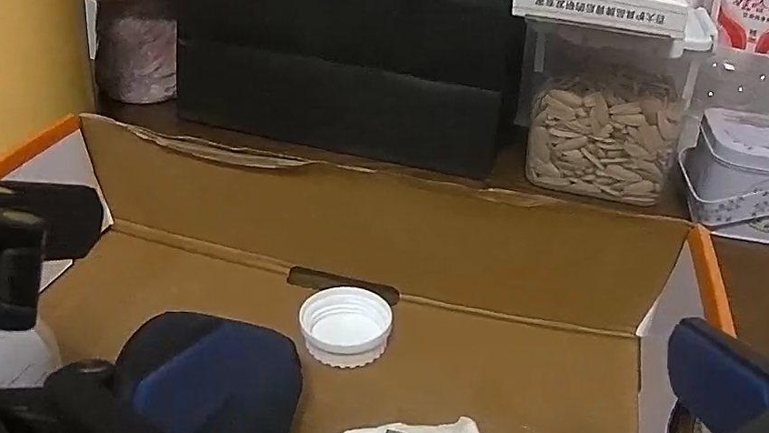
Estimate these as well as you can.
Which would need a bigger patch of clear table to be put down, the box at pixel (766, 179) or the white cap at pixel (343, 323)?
the box
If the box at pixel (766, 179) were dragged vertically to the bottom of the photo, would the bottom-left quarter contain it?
no
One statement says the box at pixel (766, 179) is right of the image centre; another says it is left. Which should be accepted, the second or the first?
the first
